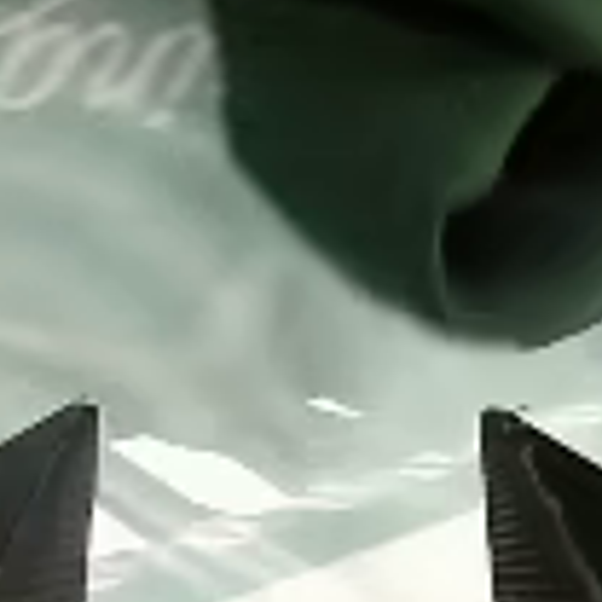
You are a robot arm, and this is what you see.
Query: Who's farther from the camera here, the point at x=31, y=350 or the point at x=286, y=593?
A: the point at x=31, y=350
B: the point at x=286, y=593
Result: B
Query: Tell me the distance from the viewpoint to the point at x=246, y=541.
A: 15.1cm
B: 32.4cm
C: 22.1cm
D: 10.3cm
Result: B
Query: Distance from camera: which is greater, the point at x=193, y=321 or the point at x=552, y=373?
A: the point at x=193, y=321
B: the point at x=552, y=373
Result: B
Query: Quick one: depth of the point at x=37, y=78?
A: 7.7cm
B: 13.9cm
C: 25.1cm
Result: C
